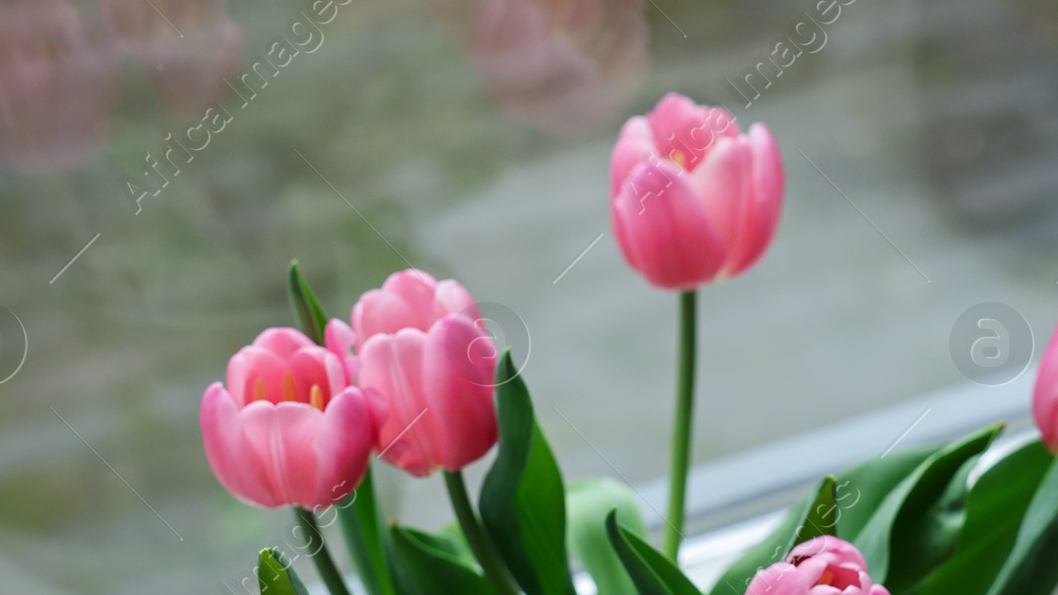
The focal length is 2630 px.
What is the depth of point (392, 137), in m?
0.923
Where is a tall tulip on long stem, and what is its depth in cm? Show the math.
Location: (692, 231)
Edge pixels: (674, 556), (697, 104)
Apparent span = sqrt((697 - 674)^2 + (556 - 104)^2) = 453 px
Physical span ≈ 11.7 cm
Distance from the camera = focal length * physical span / apparent span = 2630 * 11.7 / 453 = 67.9 cm
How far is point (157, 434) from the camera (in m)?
0.918
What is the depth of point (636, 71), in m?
0.964
